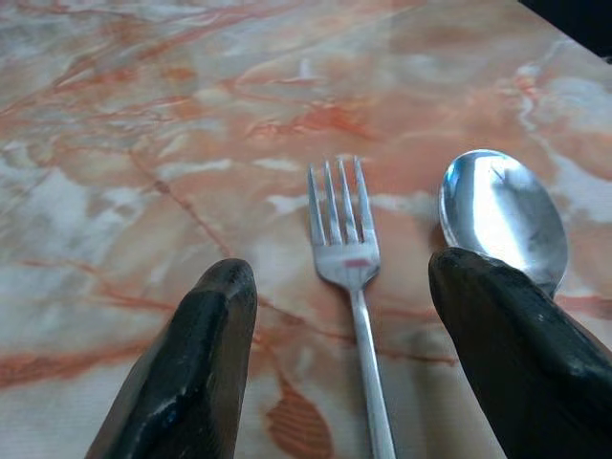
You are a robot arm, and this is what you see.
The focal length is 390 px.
camera depth of the spot at pixel (421, 370)	11.1cm
the silver fork distance from viewpoint	14.2cm
silver spoon (x, y)	(497, 215)
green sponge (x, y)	green sponge not found
the spot at pixel (332, 128) range from camera	20.5cm
